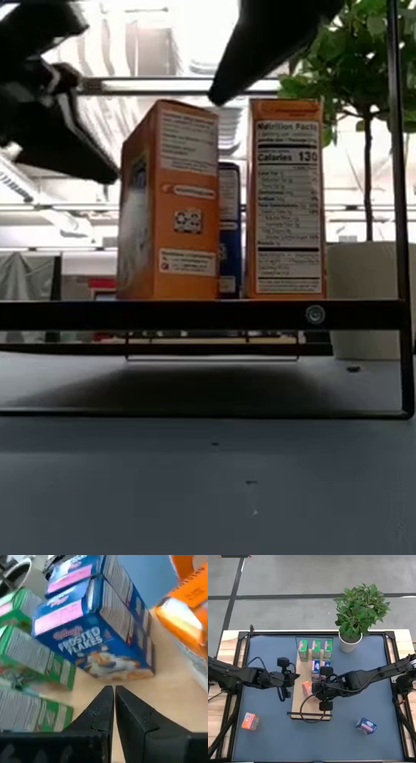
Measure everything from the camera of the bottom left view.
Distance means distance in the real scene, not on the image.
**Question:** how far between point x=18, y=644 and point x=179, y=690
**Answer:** approx. 18.2 centimetres

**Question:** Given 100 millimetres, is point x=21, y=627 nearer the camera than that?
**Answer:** no

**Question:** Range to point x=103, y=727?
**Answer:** approx. 6.0 centimetres

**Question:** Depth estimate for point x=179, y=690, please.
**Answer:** approx. 19.6 centimetres

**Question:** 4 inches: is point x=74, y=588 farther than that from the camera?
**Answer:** yes

